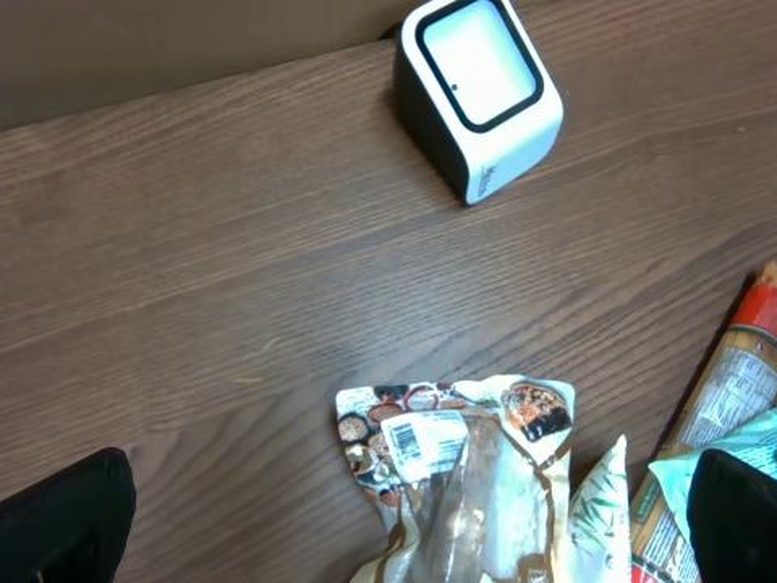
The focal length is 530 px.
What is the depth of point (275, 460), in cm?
34.3
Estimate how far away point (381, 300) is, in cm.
38.1
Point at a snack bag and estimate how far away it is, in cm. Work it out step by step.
Location: (457, 447)
Opposite edges: (356, 479), (567, 479)
Size in the image = 567 - 356 = 211 px
Real size ≈ 13.2 cm
Distance = focal length * real size / size in the image = 530 * 13.2 / 211 = 33.2 cm
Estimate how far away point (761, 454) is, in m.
0.324
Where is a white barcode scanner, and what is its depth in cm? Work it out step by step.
Location: (475, 89)
Opposite edges: (407, 127), (538, 55)
Size in the image = sqrt((538 - 407)^2 + (127 - 55)^2) = 149 px
Real size ≈ 10.5 cm
Distance = focal length * real size / size in the image = 530 * 10.5 / 149 = 37.3 cm
